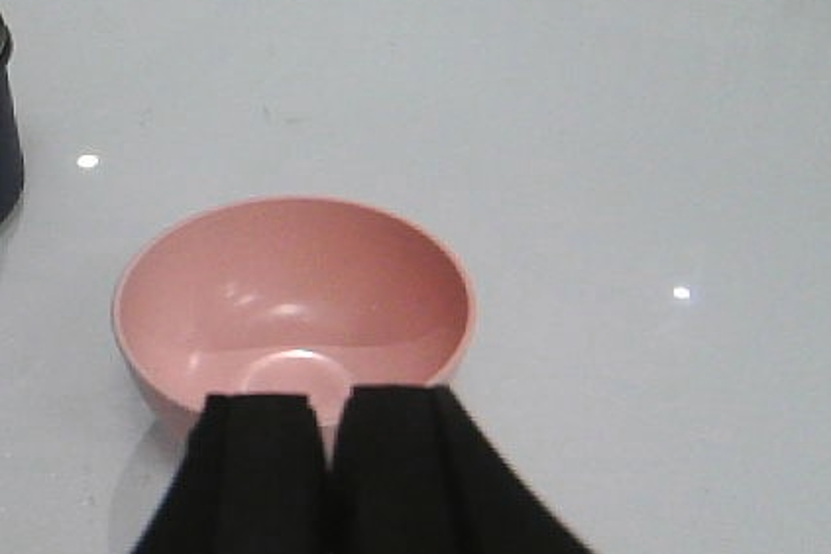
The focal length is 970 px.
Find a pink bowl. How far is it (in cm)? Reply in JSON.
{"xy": [319, 299], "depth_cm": 42.3}
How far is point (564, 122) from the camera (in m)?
0.601
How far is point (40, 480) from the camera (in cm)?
36.3
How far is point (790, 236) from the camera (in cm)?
49.9
